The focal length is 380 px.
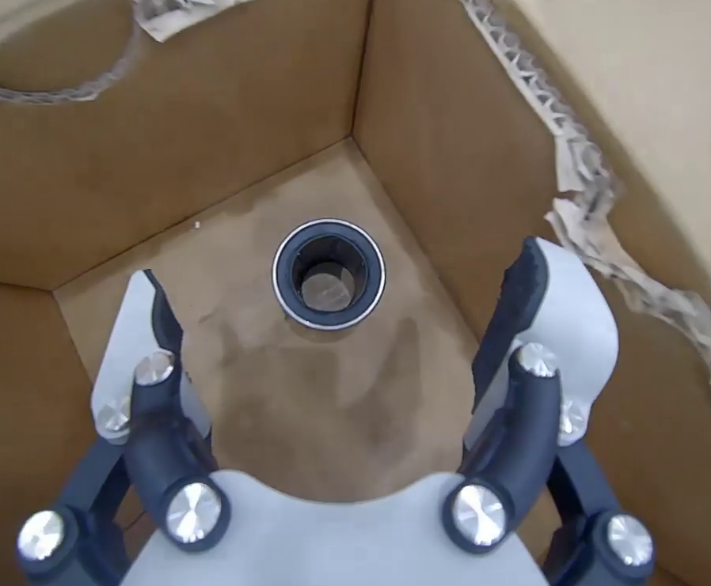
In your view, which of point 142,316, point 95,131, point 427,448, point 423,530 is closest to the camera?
point 423,530

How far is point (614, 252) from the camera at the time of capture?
0.106 meters

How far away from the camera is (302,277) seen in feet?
0.696

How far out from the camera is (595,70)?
94 millimetres

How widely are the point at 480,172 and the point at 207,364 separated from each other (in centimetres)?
18.5

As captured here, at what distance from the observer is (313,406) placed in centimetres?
23.1

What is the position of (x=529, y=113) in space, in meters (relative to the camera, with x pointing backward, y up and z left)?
(-0.104, 0.052, -0.050)

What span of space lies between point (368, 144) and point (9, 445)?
231mm

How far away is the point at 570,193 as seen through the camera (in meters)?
0.107

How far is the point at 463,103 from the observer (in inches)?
5.03

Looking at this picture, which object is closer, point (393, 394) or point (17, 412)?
point (17, 412)

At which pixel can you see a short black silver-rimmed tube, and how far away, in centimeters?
(328, 285), 23.3 centimeters

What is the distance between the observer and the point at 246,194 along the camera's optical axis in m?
0.239

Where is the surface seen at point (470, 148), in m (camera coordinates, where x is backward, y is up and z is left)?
(-0.139, 0.055, -0.043)

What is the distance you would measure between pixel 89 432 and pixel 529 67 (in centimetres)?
25.8

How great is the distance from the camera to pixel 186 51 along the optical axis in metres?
0.117

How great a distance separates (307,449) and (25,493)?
0.429 ft

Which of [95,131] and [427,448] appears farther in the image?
[427,448]
